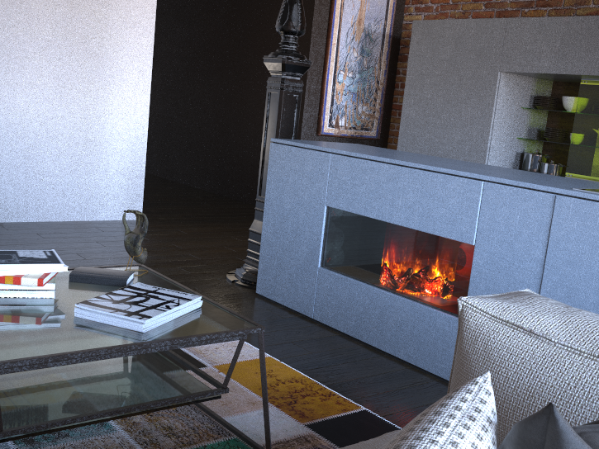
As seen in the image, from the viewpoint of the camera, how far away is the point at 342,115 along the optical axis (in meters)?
6.79

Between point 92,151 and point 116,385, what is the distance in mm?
3640

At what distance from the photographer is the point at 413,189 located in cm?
302

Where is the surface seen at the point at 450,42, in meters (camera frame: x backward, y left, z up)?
(-5.76, -1.19, 1.43)

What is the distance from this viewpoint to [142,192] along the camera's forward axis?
5.74m

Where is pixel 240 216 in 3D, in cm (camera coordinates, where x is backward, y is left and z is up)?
(-644, 51, 7)

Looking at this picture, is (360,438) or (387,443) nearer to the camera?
(387,443)

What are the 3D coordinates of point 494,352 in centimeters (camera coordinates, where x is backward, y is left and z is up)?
(-151, -40, -26)

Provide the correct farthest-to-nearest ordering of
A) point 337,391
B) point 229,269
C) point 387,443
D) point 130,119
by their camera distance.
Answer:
1. point 130,119
2. point 229,269
3. point 337,391
4. point 387,443

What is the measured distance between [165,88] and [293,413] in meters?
6.64

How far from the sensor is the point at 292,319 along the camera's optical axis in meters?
3.54

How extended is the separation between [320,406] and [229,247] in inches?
105

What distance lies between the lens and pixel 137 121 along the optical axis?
560 centimetres

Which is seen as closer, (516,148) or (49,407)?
(49,407)

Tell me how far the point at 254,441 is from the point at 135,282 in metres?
0.64

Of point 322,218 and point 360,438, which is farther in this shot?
point 322,218

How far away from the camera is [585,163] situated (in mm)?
5245

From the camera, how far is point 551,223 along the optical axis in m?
2.52

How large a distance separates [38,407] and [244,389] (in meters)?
0.87

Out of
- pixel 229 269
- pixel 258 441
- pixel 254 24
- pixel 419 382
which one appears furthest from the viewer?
pixel 254 24

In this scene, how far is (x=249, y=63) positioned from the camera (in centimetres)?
721

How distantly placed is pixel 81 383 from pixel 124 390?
0.42 feet

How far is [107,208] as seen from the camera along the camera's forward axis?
18.3 ft
